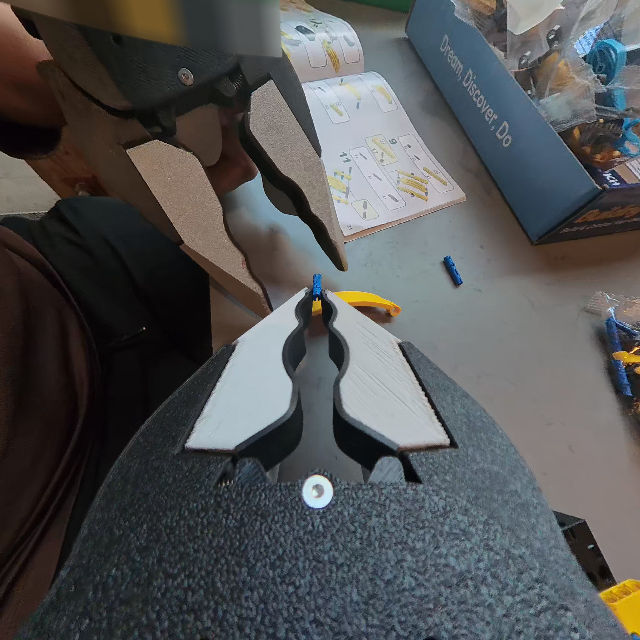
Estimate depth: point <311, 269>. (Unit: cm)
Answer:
19.0
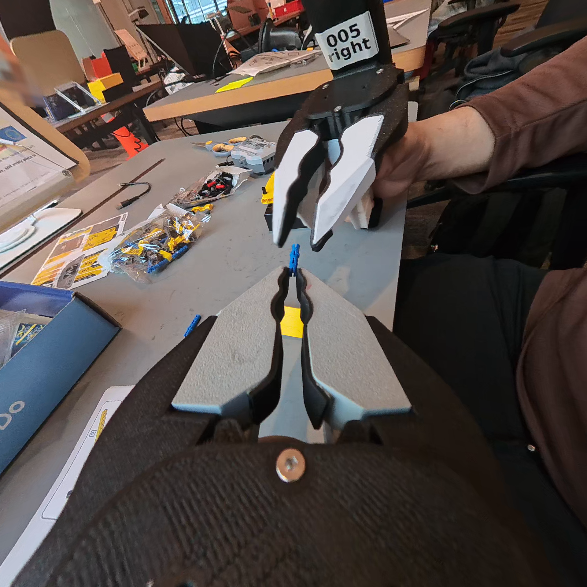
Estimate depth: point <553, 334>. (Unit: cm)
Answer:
20.4
